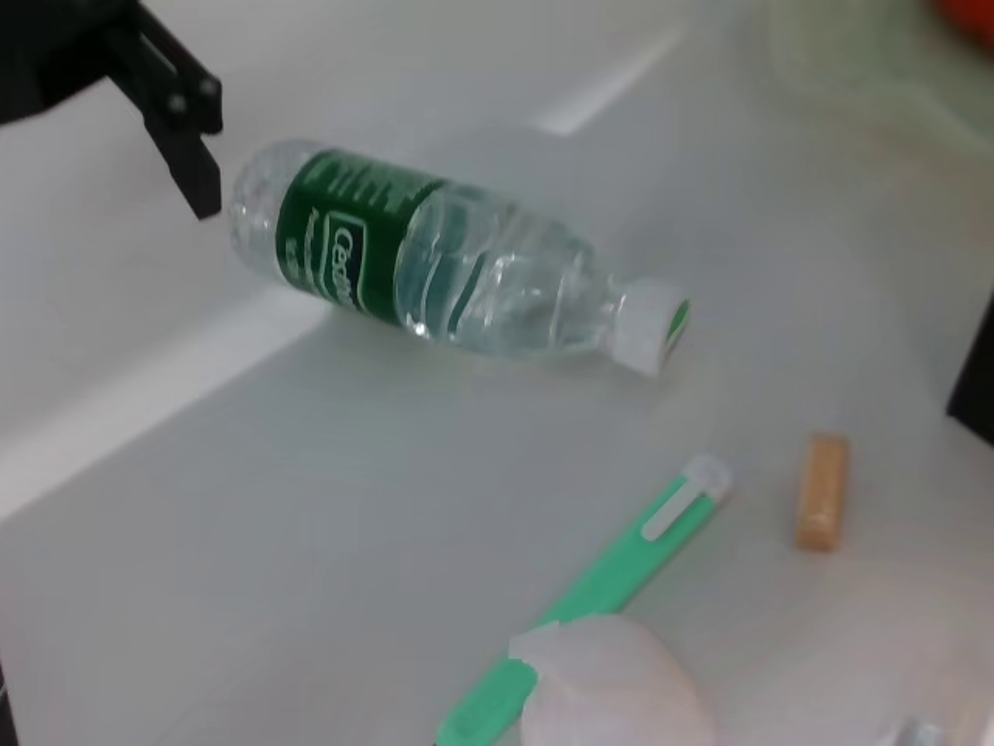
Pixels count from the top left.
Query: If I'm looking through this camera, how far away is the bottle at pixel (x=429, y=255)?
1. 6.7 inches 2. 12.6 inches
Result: 2
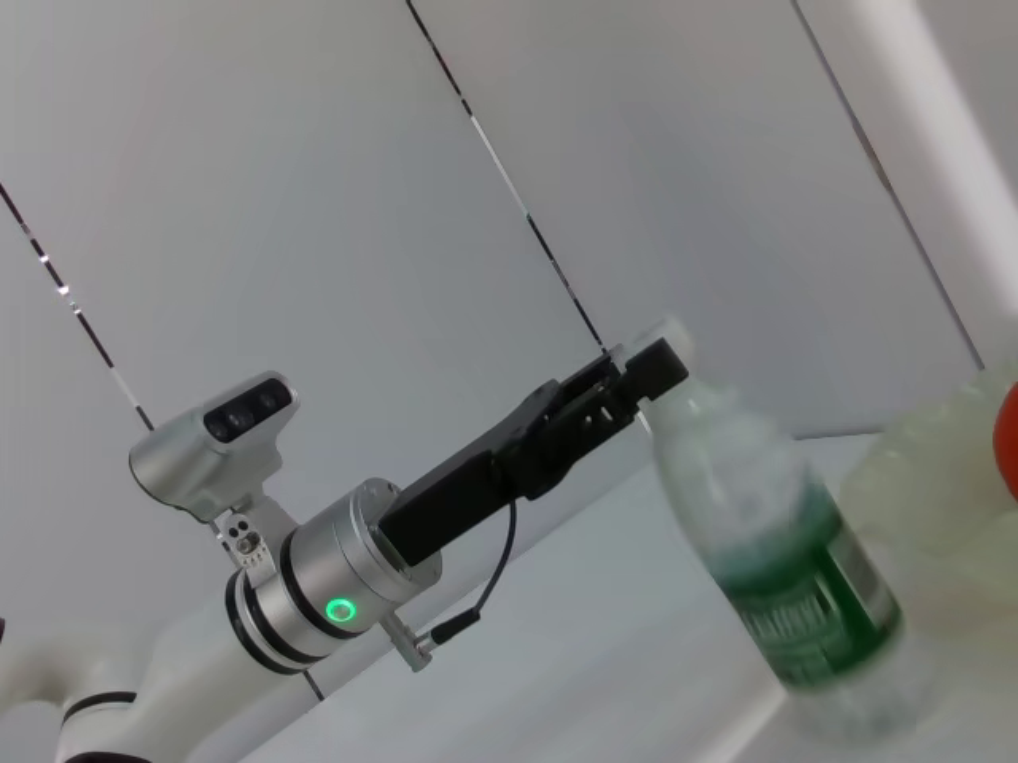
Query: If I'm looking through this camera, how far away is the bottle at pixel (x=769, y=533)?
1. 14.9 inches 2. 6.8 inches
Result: 1
